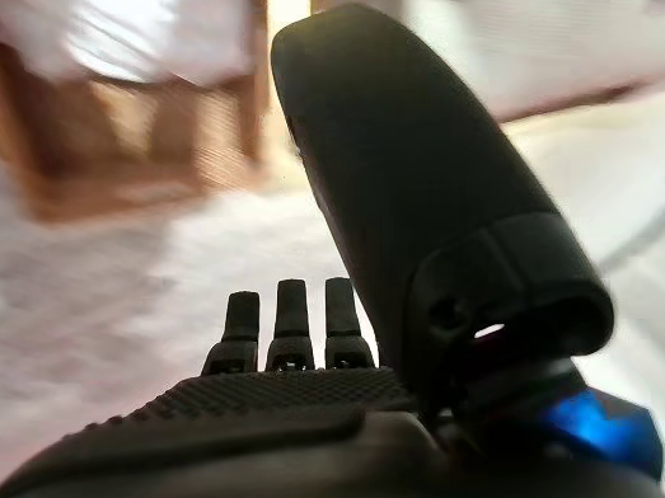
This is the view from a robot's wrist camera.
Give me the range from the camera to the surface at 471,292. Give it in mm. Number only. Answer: 50
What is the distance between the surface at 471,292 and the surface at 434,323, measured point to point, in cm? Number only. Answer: 0.7
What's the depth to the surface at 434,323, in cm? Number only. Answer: 5.3
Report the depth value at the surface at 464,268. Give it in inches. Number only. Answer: 2.0
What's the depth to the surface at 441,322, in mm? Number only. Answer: 53
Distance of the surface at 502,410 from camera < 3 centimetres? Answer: Nope
